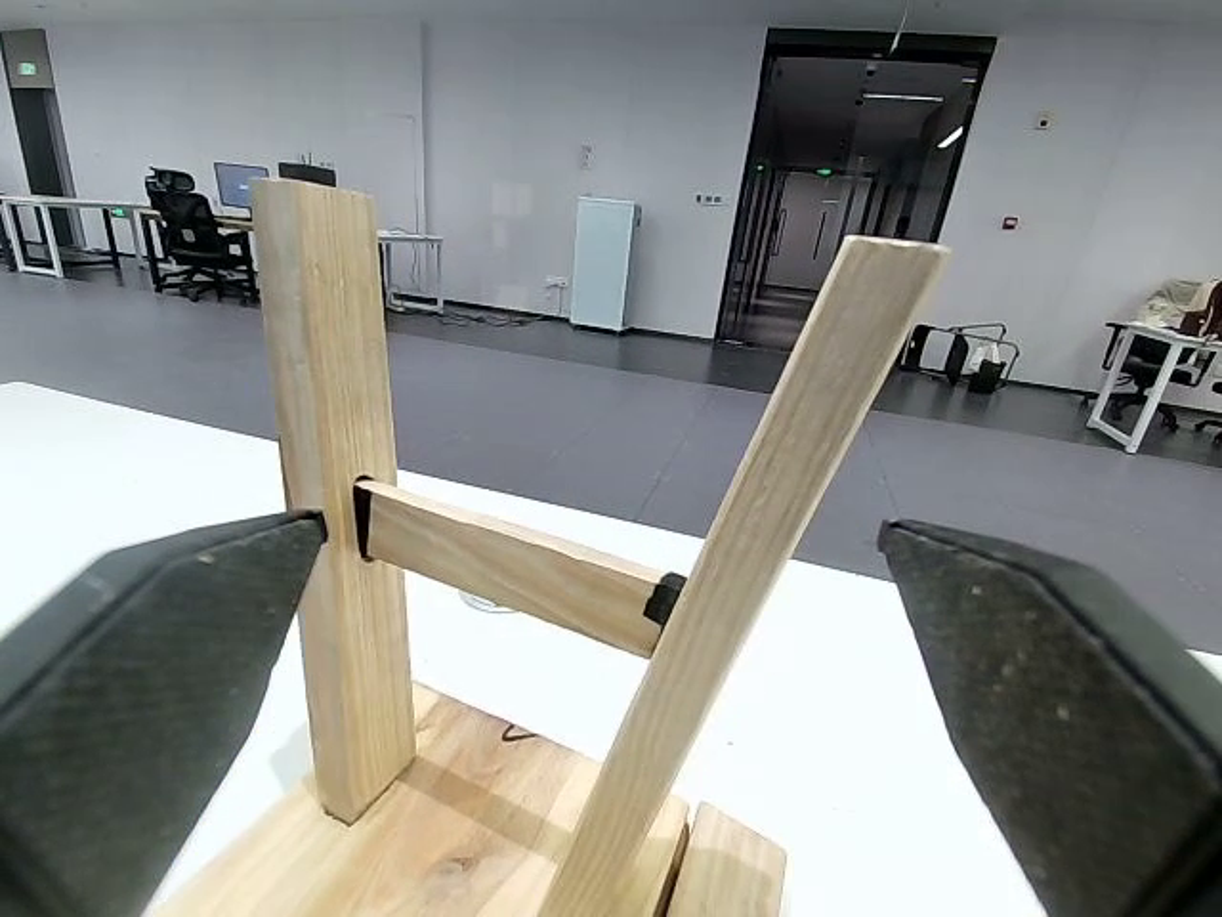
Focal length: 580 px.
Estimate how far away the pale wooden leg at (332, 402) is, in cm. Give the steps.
Real size ~ 20.6 cm
Edge pixels: (311, 185), (371, 801)
Size in the image = sqrt((371 - 311)**2 + (801 - 185)**2) = 619 px
Depth = focal length * real size / size in the image = 580 * 20.6 / 619 = 19.3 cm
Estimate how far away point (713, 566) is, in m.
0.14
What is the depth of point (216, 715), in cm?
6.9
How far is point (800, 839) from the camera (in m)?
0.24
